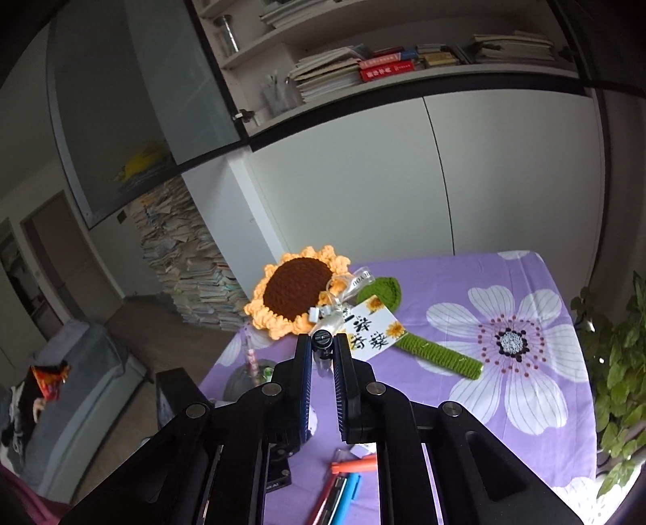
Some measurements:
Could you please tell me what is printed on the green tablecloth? The tablecloth is actually purple, and it has large white flowers printed on it.
what is distance of the surface at (106, 261) to the camera
Answer in inches. Roughly 101 inches
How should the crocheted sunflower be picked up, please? Gently, by its green stem.
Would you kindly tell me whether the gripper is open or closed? The gripper looks closed or nearly closed, with its black jaws close together.
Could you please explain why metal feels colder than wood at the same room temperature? Metal conducts heat away from your skin faster than wood does.
